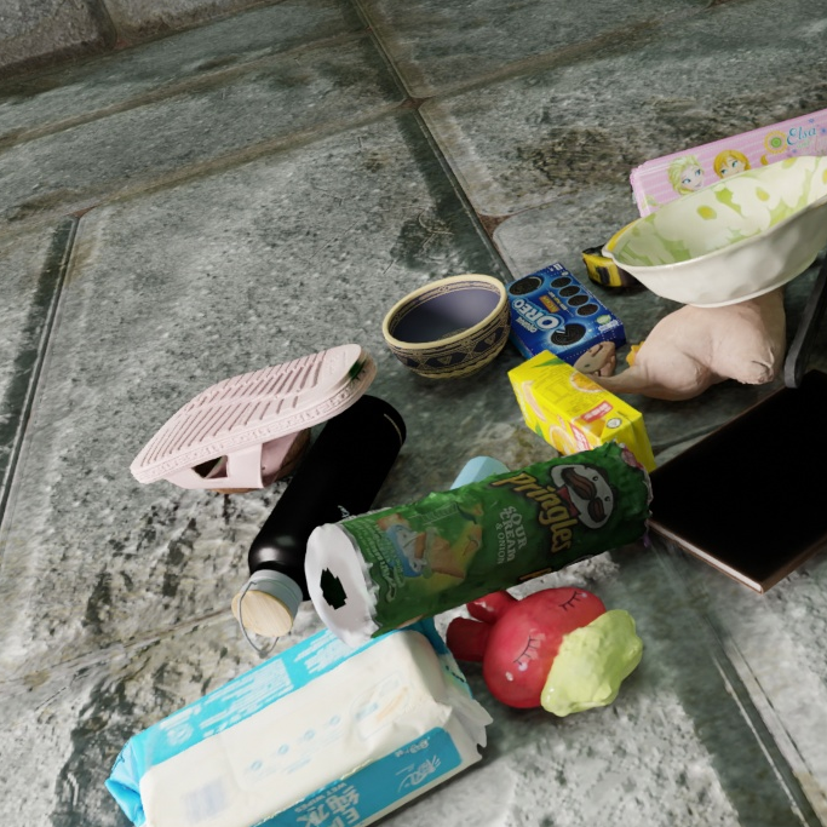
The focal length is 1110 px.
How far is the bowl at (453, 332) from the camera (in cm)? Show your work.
Opposite edges: (382, 326), (510, 326)
Actual span across the view ≈ 11.3 cm
Apparent span = 510 − 382 = 128 px
Depth = focal length × actual span / apparent span = 1110 × 11.3 / 128 = 98.0 cm
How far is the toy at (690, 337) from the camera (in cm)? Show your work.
Opposite edges: (594, 377), (787, 339)
Actual span across the view ≈ 16.6 cm
Apparent span = √((787 − 594)² + (377 − 339)²) = 197 px
Depth = focal length × actual span / apparent span = 1110 × 16.6 / 197 = 93.5 cm
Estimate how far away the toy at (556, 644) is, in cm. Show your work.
Opposite edges: (453, 656), (642, 641)
Actual span across the view ≈ 11.5 cm
Apparent span = √((642 − 453)² + (656 − 641)²) = 190 px
Depth = focal length × actual span / apparent span = 1110 × 11.5 / 190 = 67.2 cm
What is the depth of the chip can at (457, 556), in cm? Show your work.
Opposite edges: (309, 597), (645, 470)
Actual span across the view ≈ 22.1 cm
Apparent span = √((645 − 309)² + (597 − 470)²) = 359 px
Depth = focal length × actual span / apparent span = 1110 × 22.1 / 359 = 68.3 cm
